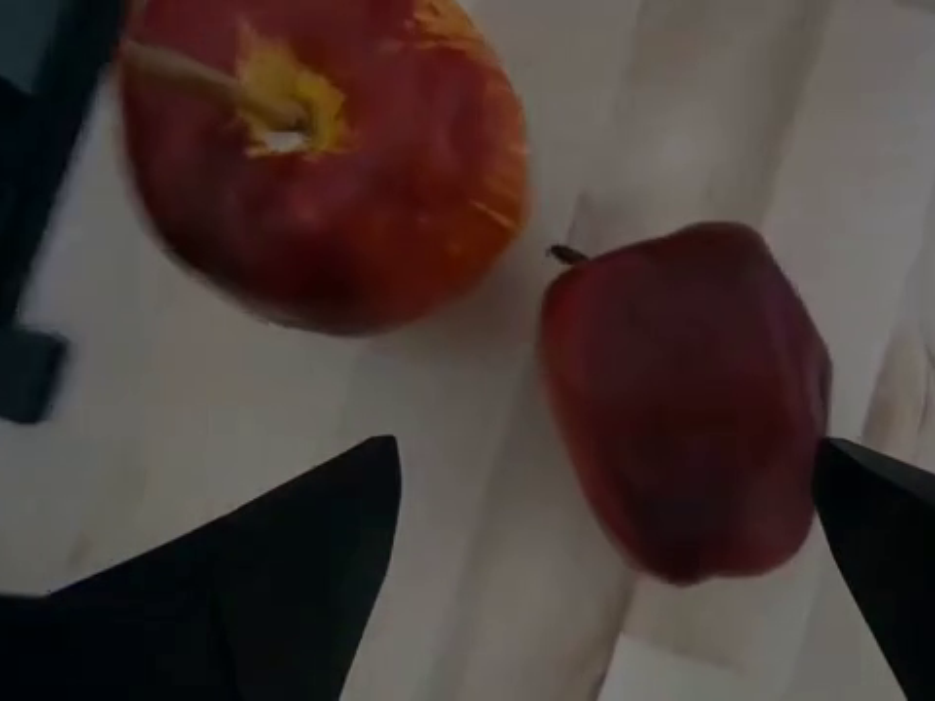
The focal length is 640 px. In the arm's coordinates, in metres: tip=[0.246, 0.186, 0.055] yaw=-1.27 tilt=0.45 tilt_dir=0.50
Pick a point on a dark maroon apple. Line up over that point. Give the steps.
Dark maroon apple: at (684, 398)
Where the gripper would land: (615, 459)
Offset right in the picture ≈ 0.012 m
Offset up in the picture ≈ 0.011 m
Picture right, in the arm's axes = (cos(yaw), sin(yaw)) = (cos(-1.27), sin(-1.27)) = (0.296, -0.955)
Picture up, in the arm's axes = (-sin(yaw), cos(yaw)) = (0.955, 0.296)
Move = offset right × picture right + offset up × picture up = 0.012 × (0.296, -0.955) + 0.011 × (0.955, 0.296) = (0.014, -0.008) m
Goal = tip + move = (0.246, 0.186) + (0.014, -0.008) = (0.260, 0.178) m
Distance to move = √(0.014² + (-0.008)²) = 0.016 m
Lined up already (within 0.02 m)? 0.016 < 0.02, so yes
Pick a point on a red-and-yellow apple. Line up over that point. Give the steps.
Red-and-yellow apple: at (316, 166)
Where the gripper would land: (615, 459)
Offset right in the picture ≈ -0.047 m
Offset up in the picture ≈ 0.047 m
Picture right, in the arm's axes = (cos(yaw), sin(yaw)) = (cos(-1.27), sin(-1.27)) = (0.296, -0.955)
Picture up, in the arm's axes = (-sin(yaw), cos(yaw)) = (0.955, 0.296)
Move = offset right × picture right + offset up × picture up = -0.047 × (0.296, -0.955) + 0.047 × (0.955, 0.296) = (0.031, 0.059) m
Goal = tip + move = (0.246, 0.186) + (0.031, 0.059) = (0.277, 0.245) m
Distance to move = √(0.031² + 0.059²) = 0.067 m
Lined up already (within 0.02 m)? 0.067 ≥ 0.02, so no
